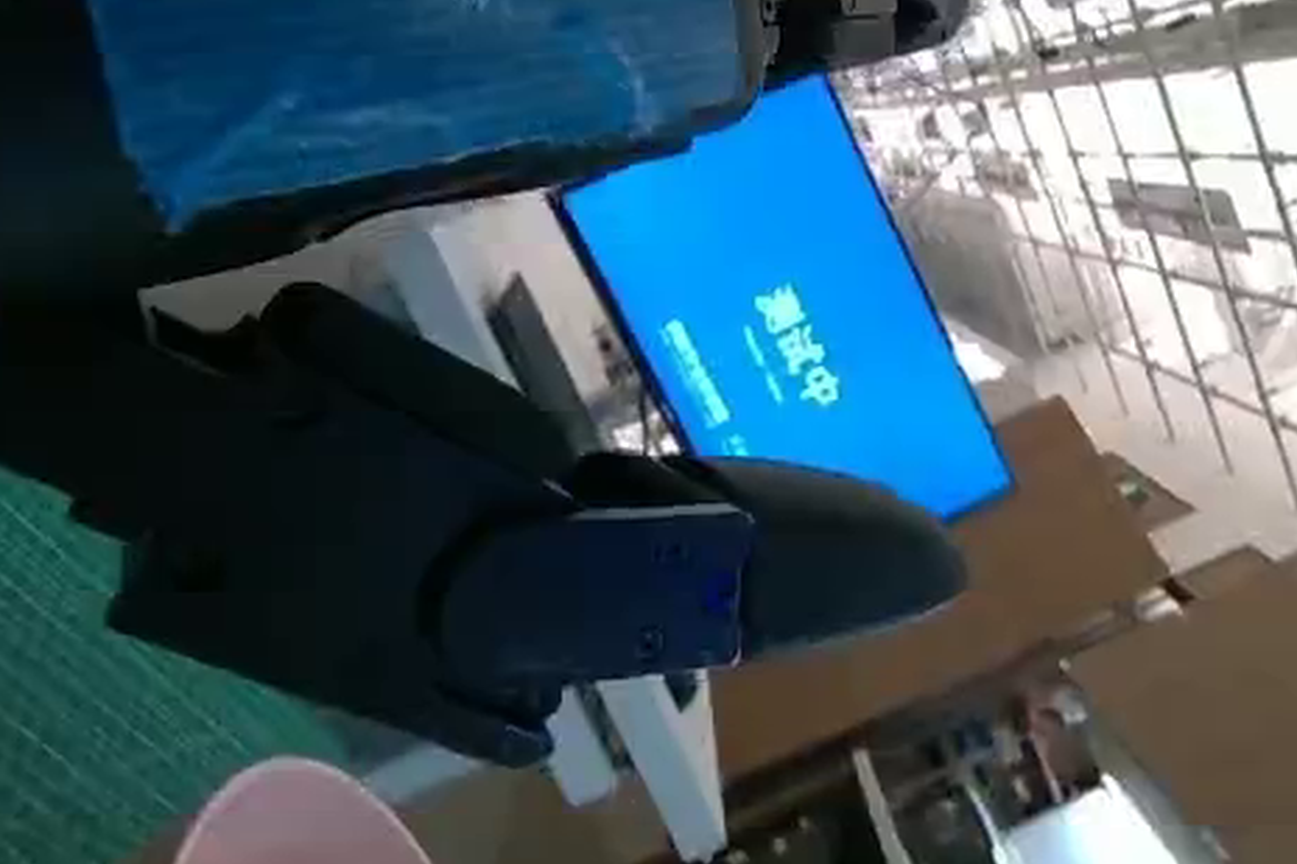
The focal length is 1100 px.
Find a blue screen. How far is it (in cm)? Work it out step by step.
Location: (781, 336)
Edge pixels: (664, 402), (918, 277)
Apparent size = √((918 − 664)² + (402 − 277)²) = 283 px
Physical size ≈ 34.1 cm
Distance from the camera = focal length × physical size / apparent size = 1100 × 34.1 / 283 = 132.5 cm
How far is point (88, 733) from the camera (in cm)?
38.7
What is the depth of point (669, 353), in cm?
131.7
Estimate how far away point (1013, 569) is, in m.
3.902
